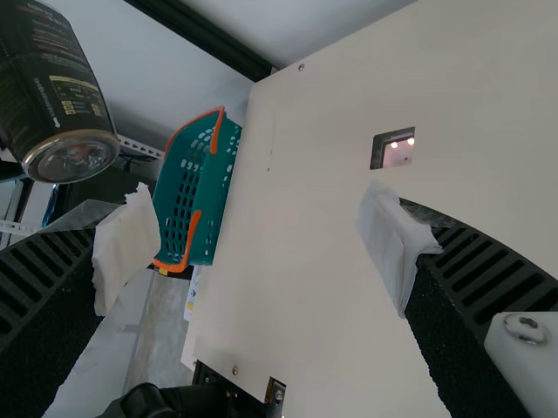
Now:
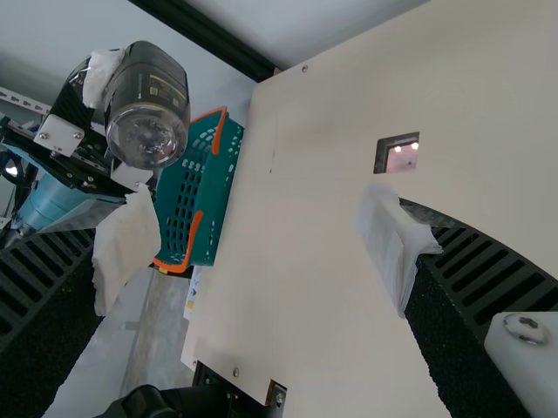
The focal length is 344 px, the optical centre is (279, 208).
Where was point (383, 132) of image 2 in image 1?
[379, 128]
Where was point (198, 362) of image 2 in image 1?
[197, 361]
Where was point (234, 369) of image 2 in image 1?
[233, 368]
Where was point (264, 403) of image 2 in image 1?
[263, 401]
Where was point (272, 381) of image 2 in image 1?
[271, 379]
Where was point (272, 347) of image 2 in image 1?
[271, 345]
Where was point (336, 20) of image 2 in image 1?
[332, 18]
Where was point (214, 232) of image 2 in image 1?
[213, 232]
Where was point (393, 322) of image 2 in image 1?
[391, 316]
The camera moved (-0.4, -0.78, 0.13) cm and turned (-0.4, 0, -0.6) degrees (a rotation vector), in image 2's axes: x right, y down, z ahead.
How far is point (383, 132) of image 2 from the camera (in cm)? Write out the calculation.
In image 1: (379, 128)
Lens distortion: small
Corrected for the turn = (379, 128) rotated by (0.4, 0, 0.6) degrees = (380, 127)
Disparity in y = 127 − 132 = -5 px, too small to triangulate
Estimated depth ≈ 46.9 cm
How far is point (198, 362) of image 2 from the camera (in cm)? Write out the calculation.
In image 1: (197, 361)
Lens distortion: small
Corrected for the turn = (197, 361) rotated by (0.4, 0, 0.6) degrees = (196, 357)
Disparity in y = 357 − 362 = -5 px, too small to triangulate
Estimated depth ≈ 66.3 cm
